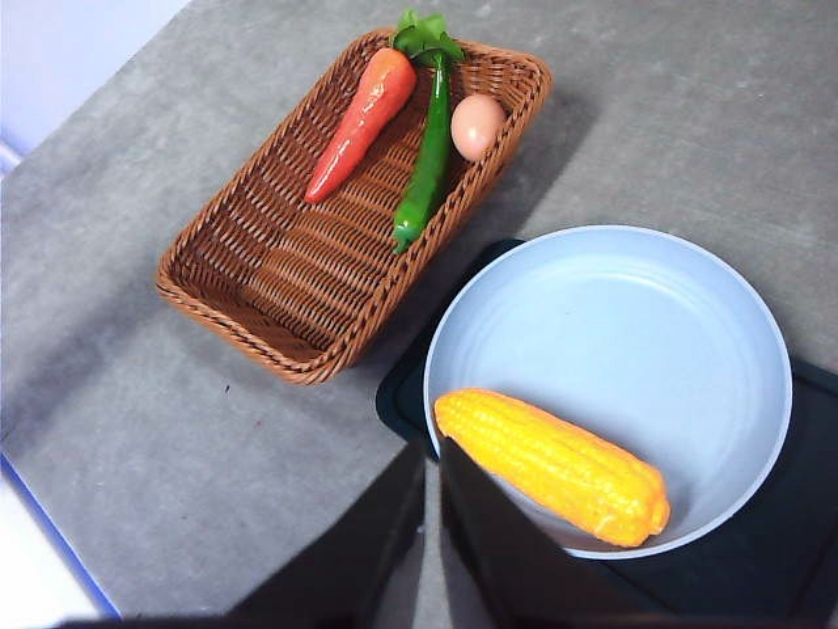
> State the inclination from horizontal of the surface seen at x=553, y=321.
5 deg
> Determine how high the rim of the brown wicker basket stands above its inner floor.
2 inches
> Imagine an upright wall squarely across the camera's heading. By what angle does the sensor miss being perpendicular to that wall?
36 deg
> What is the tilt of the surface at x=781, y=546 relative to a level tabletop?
1 deg
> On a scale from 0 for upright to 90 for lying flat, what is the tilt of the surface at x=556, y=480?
65 deg
